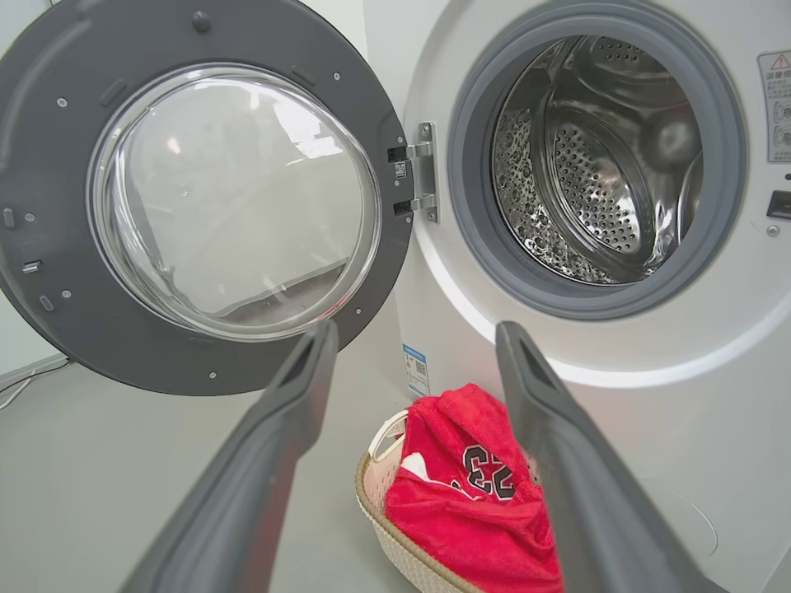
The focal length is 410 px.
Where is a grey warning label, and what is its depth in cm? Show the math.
Position in the image: (782, 105)
Endpoints: (779, 51), (790, 163)
Apparent size = sqrt((790 - 779)^2 + (163 - 51)^2) = 113 px
Real size ≈ 8.2 cm
Depth = focal length * real size / apparent size = 410 * 8.2 / 113 = 29.8 cm
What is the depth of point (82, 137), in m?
0.34
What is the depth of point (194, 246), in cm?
39.1
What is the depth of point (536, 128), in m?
0.81
